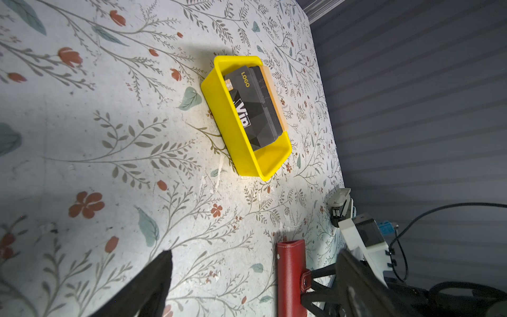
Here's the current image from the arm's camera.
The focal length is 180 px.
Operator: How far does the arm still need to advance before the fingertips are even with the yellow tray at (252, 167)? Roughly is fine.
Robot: Estimated 11 cm.
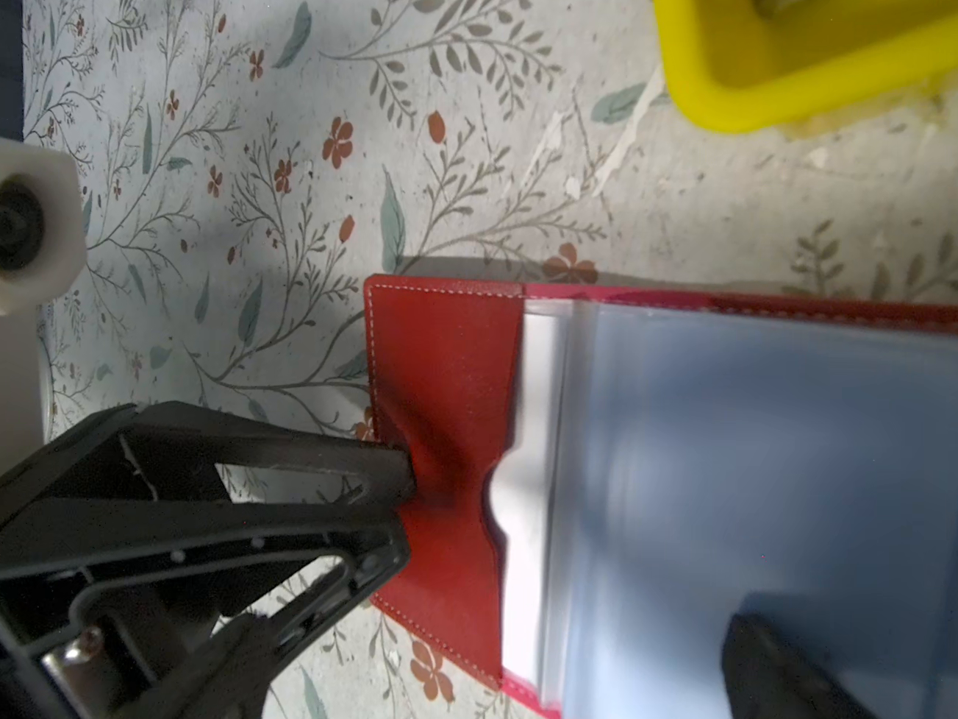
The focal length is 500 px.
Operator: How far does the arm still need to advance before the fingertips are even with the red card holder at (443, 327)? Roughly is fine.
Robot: Estimated 7 cm.
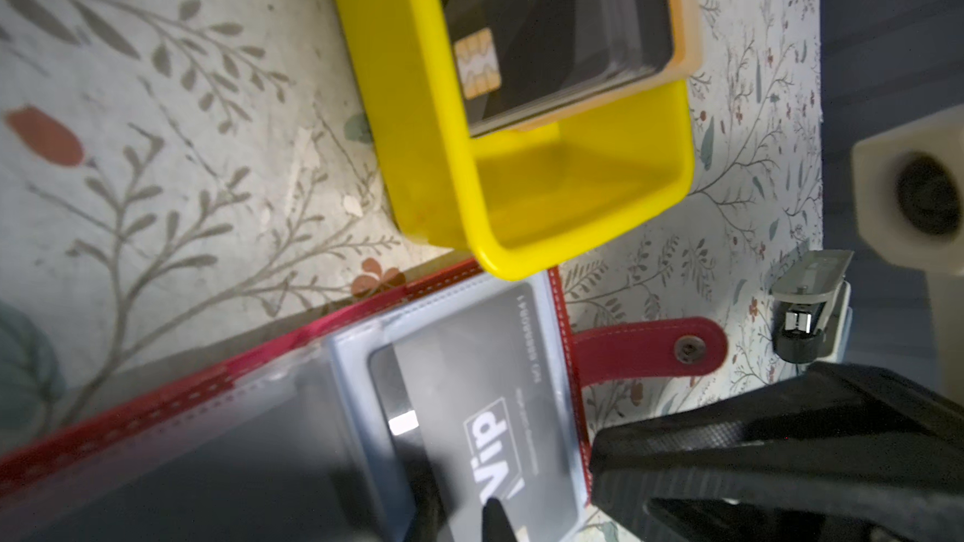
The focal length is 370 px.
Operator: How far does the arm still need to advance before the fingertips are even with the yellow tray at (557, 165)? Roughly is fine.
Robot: Estimated 8 cm.
